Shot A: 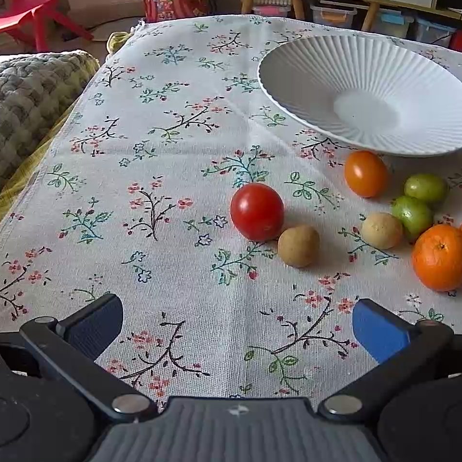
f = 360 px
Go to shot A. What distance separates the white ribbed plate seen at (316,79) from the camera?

33.0 cm.

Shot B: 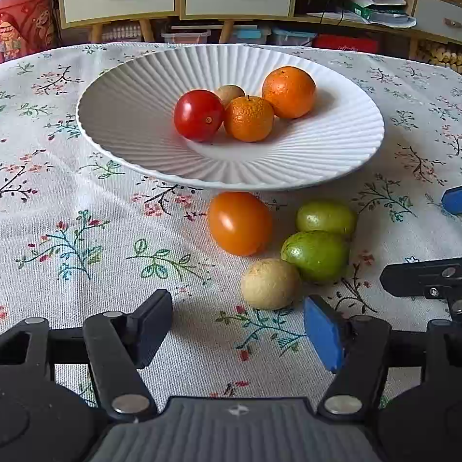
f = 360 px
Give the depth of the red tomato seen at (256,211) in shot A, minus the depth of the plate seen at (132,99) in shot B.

-3.7 cm.

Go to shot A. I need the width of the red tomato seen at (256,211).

3.4 cm.

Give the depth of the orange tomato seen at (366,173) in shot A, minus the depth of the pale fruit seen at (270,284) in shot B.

9.0 cm.

